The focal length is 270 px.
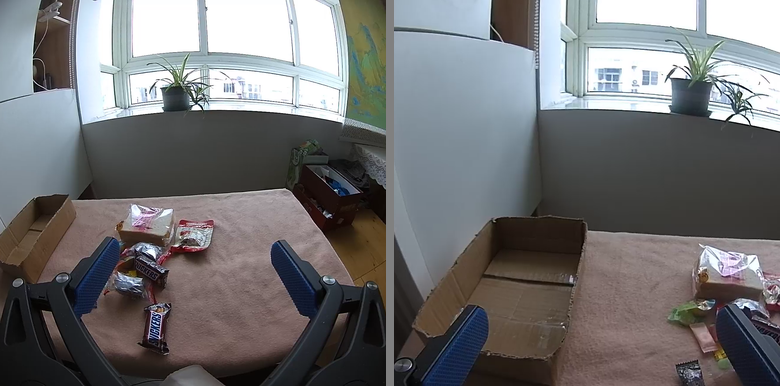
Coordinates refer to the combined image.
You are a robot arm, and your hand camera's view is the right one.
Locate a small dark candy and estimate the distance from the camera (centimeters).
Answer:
(692, 382), 21.7 centimeters

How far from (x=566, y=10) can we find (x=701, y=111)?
1.06 m

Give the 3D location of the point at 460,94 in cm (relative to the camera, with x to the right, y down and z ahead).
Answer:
(-22.9, -18.3, 43.2)

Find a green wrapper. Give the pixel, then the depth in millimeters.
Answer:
(685, 312), 317 millimeters

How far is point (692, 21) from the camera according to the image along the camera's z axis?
4.276 feet

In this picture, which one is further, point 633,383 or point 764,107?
point 764,107

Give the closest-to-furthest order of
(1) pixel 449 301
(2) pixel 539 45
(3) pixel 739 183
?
(1) pixel 449 301 < (2) pixel 539 45 < (3) pixel 739 183

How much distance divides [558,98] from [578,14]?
70.1cm

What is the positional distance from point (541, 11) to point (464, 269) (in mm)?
826

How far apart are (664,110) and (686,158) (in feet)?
0.60

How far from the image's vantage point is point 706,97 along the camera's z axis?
796 mm

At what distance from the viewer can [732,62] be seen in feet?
4.35

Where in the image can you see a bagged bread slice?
[729, 277]

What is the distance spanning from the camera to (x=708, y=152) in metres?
0.84

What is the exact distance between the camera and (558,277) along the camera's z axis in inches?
15.53

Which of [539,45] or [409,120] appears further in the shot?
[539,45]

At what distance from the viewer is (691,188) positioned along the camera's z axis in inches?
35.38

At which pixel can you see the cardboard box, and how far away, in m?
[515, 287], 0.371 m

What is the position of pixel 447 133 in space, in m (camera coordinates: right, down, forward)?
(-0.236, -0.106, 0.411)

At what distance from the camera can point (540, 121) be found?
2.907 ft

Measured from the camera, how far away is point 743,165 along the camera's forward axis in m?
0.84

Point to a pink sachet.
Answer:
[703, 336]
